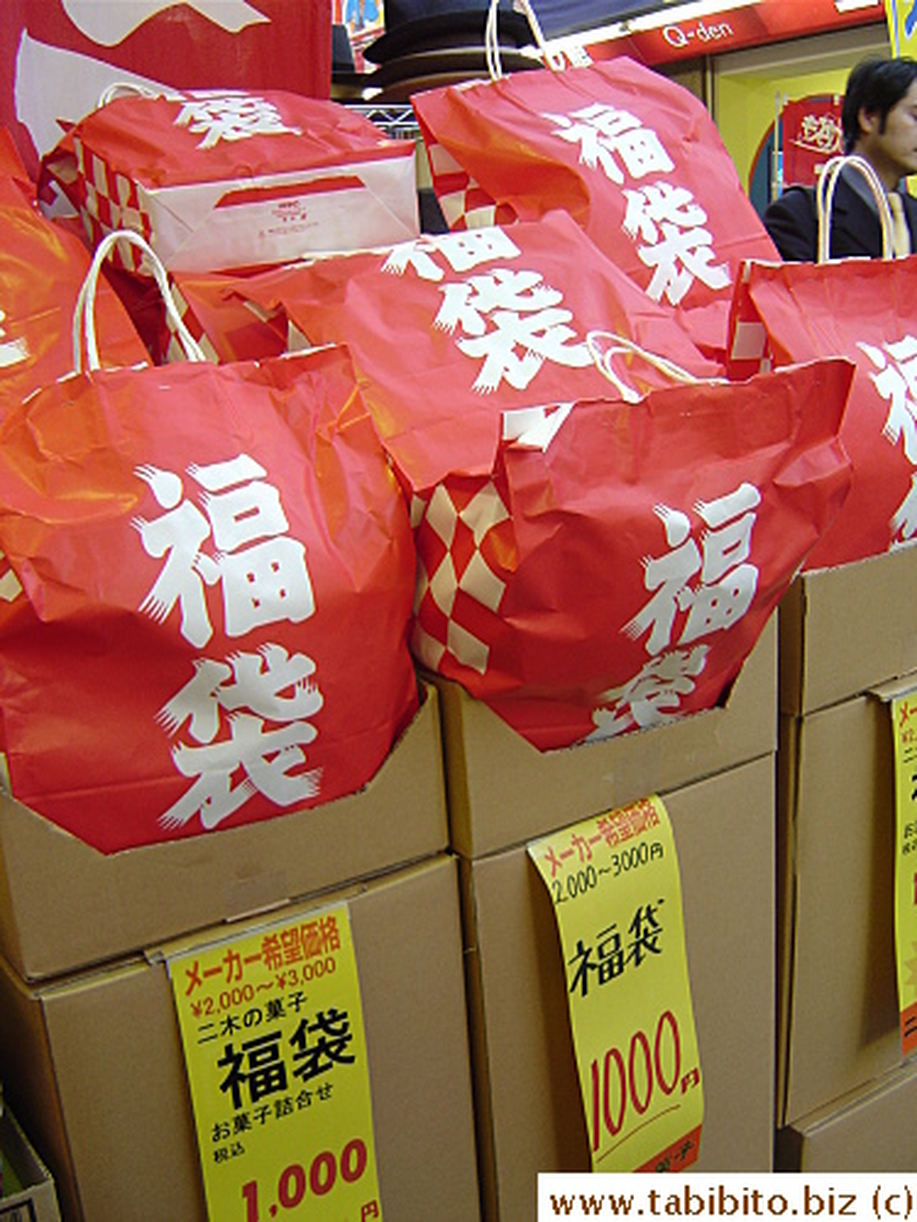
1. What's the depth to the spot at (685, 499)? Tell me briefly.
Estimated at 1.33 meters.
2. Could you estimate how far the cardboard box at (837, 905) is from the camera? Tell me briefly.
About 1.64 meters from the camera.
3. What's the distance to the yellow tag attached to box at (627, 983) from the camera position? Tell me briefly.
Looks like 1.47 meters.
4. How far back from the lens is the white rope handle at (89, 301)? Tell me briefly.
Somewhere near 1.33 meters.
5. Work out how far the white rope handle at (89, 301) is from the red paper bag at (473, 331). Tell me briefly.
approx 0.32 meters
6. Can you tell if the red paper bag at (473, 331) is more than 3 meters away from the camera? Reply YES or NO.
NO
